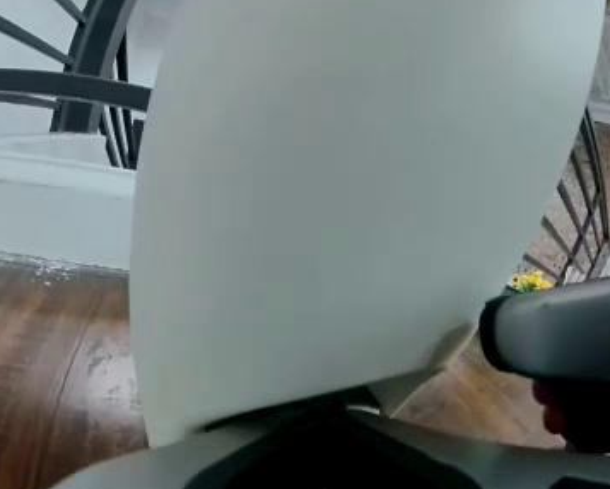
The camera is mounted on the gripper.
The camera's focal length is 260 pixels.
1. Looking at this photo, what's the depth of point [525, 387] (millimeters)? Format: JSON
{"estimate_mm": 400}
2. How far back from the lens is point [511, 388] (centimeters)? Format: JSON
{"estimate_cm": 38.3}
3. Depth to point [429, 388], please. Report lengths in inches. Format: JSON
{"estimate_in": 13.2}
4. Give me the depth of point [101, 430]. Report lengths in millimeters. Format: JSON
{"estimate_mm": 145}
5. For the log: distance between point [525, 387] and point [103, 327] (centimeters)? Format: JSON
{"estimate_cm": 77.2}
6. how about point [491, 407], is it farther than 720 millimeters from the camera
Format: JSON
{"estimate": false}
